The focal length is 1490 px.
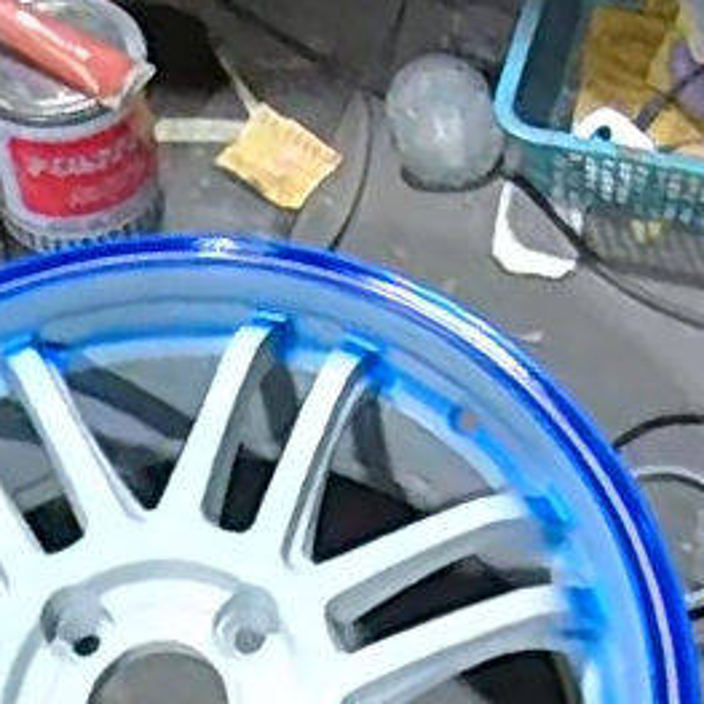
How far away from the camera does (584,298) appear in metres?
0.914

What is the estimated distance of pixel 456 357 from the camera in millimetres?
693

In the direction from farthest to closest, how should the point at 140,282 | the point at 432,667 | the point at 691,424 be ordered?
the point at 691,424
the point at 140,282
the point at 432,667

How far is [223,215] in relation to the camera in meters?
0.945

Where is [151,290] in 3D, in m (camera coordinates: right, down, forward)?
(-0.096, -0.030, 0.716)

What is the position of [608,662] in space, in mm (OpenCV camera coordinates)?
(108, 130, 635)

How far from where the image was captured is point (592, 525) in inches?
25.58

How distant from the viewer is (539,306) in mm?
910

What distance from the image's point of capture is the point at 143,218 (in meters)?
0.934

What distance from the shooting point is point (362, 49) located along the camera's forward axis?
39.96 inches

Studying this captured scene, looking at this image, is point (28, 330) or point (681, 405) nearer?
point (28, 330)

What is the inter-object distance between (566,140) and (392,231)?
0.139 meters

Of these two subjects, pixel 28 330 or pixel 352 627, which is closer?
pixel 352 627

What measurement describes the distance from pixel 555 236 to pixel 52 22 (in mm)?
332

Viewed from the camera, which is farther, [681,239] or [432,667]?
[681,239]

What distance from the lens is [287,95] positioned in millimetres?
999

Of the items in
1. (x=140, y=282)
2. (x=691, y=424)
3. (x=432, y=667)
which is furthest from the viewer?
(x=691, y=424)

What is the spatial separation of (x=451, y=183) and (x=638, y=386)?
0.180 meters

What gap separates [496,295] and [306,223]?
133 millimetres

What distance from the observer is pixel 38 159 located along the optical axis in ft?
2.821

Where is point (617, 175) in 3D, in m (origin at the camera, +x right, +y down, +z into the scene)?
(0.164, -0.109, 0.915)

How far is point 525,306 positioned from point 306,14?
0.279 m

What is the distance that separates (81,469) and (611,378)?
347mm
